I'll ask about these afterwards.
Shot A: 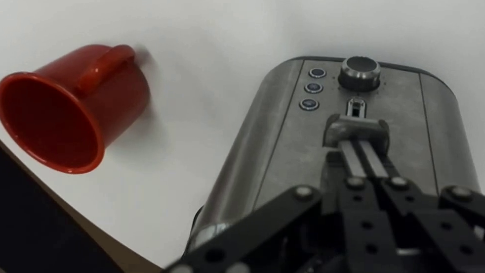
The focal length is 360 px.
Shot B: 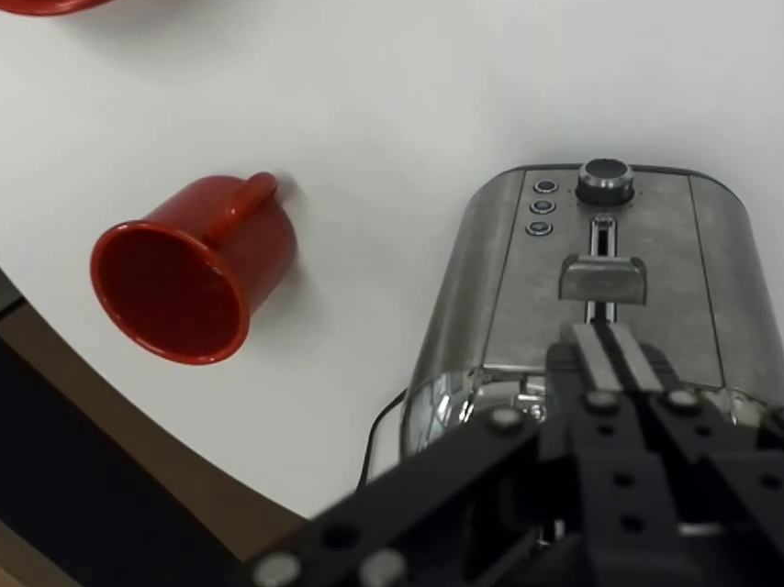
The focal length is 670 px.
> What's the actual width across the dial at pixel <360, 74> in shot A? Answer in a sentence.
The dial at pixel <360, 74> in shot A measures 0.026m across.
